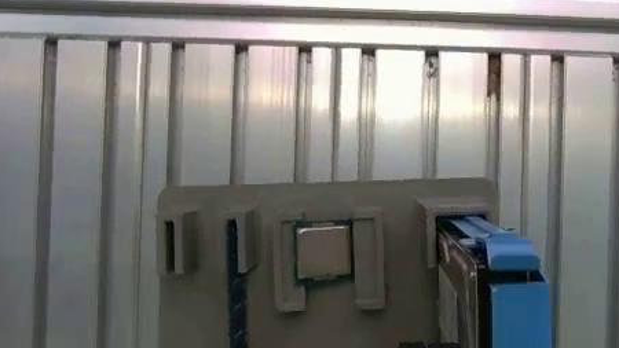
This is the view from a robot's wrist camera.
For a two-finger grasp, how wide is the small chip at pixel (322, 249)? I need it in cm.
3.1cm

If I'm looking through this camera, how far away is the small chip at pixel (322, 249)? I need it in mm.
322mm

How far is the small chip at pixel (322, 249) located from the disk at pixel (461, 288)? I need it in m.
0.126m

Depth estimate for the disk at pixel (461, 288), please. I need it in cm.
21.6cm

